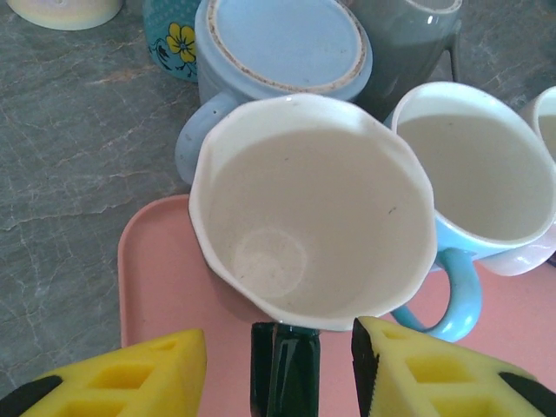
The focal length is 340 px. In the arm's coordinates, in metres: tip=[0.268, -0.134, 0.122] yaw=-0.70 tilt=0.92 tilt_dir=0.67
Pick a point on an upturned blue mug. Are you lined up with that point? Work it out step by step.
Upturned blue mug: pixel (282, 39)
Going straight down, the gripper lands at: (259, 342)
Offset right in the image ≈ 0.010 m
Offset up in the image ≈ 0.155 m
Image right, in the arm's axes = (cos(yaw), sin(yaw)) = (cos(-0.70), sin(-0.70)) = (0.765, -0.644)
Image up, in the arm's axes = (-sin(yaw), cos(yaw)) = (0.644, 0.765)
Move = offset right × image right + offset up × image up = 0.010 × (0.765, -0.644) + 0.155 × (0.644, 0.765) = (0.107, 0.112) m
Target = tip + move = (0.268, -0.134) + (0.107, 0.112) = (0.375, -0.022) m
Length of the move = √(0.107² + 0.112²) = 0.155 m
Lined up (within 0.02 m)? 0.155 ≥ 0.02, so no
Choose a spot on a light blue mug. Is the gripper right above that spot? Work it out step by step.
Light blue mug: pixel (478, 166)
Going straight down, the gripper lands at: (259, 342)
Offset right in the image ≈ 0.119 m
Offset up in the image ≈ 0.090 m
Image right, in the arm's axes = (cos(yaw), sin(yaw)) = (cos(-0.70), sin(-0.70)) = (0.765, -0.644)
Image up, in the arm's axes = (-sin(yaw), cos(yaw)) = (0.644, 0.765)
Move = offset right × image right + offset up × image up = 0.119 × (0.765, -0.644) + 0.090 × (0.644, 0.765) = (0.149, -0.008) m
Target = tip + move = (0.268, -0.134) + (0.149, -0.008) = (0.417, -0.142) m
Length of the move = √(0.149² + (-0.008)²) = 0.149 m
Lined up (within 0.02 m)? 0.149 ≥ 0.02, so no
